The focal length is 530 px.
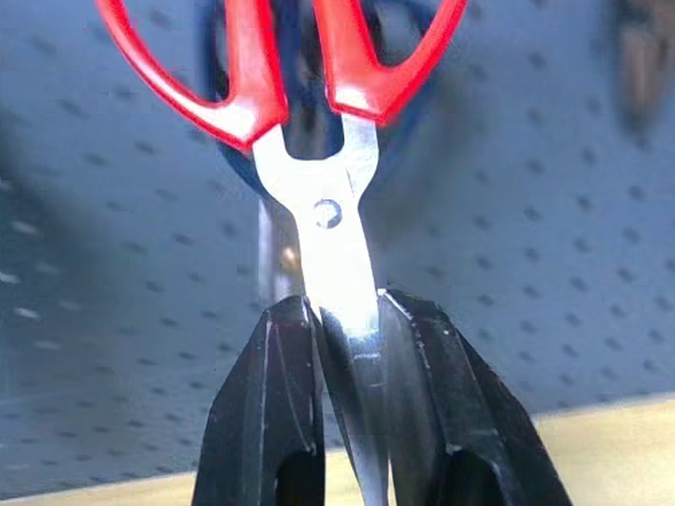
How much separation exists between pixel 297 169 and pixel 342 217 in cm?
1.3

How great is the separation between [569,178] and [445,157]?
6.0 cm

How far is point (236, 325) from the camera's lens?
0.929 ft

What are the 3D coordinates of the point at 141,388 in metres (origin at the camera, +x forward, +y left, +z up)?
(0.309, 0.119, -0.082)

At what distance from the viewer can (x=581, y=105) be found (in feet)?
0.753

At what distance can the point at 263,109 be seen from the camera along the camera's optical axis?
109 millimetres

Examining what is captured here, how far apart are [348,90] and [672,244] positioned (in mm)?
233

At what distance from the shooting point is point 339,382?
3.98 inches

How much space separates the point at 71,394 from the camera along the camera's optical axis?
0.310 meters

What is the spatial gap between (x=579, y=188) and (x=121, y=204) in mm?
212

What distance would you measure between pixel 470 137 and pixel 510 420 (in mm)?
181

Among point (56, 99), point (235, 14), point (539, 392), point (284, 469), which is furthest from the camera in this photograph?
point (539, 392)

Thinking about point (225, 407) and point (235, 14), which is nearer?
point (225, 407)

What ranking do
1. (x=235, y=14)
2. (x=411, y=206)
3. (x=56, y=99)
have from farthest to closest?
(x=411, y=206) > (x=56, y=99) > (x=235, y=14)

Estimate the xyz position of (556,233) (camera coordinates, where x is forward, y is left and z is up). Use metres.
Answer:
(0.263, -0.106, 0.009)

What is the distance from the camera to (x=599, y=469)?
30.2 cm

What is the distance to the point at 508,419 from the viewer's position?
0.234 feet

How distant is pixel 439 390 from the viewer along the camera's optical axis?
73mm

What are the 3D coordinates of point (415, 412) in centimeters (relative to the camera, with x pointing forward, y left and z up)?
(7.7, -1.1, -2.3)

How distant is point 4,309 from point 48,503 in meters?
0.175

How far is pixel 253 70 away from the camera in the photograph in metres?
0.109

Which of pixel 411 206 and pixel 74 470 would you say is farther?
pixel 74 470

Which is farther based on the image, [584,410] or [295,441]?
[584,410]
